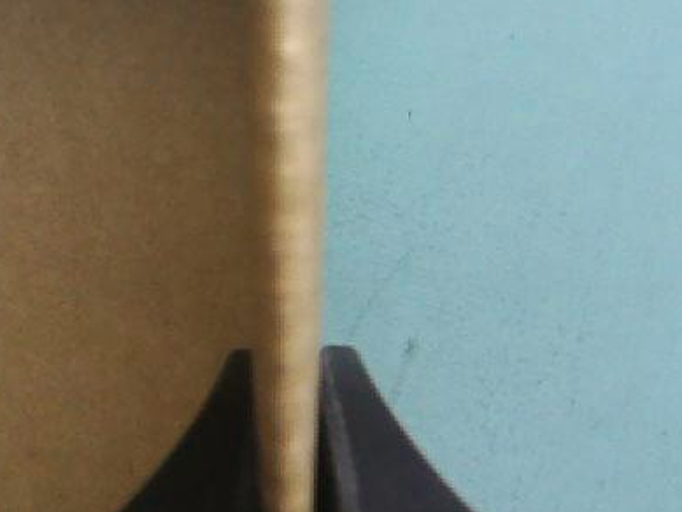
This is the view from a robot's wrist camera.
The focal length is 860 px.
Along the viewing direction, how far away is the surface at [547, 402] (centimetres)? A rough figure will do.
47
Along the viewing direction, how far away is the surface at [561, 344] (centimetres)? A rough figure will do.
48
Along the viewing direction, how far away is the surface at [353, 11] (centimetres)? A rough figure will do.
55
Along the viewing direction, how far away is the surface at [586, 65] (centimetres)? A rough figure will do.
55
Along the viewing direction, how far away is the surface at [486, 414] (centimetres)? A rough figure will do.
46
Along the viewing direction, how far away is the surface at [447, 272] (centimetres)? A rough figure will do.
49
